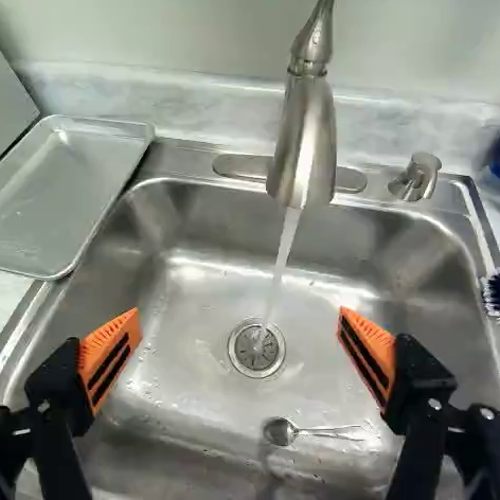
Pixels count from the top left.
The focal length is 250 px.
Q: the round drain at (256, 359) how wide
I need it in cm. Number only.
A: 11.1
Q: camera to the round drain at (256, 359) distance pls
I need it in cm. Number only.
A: 48.9
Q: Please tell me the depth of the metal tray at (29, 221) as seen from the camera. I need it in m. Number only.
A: 0.389
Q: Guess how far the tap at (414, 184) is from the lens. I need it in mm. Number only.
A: 387
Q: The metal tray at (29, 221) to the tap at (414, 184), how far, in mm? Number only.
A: 600
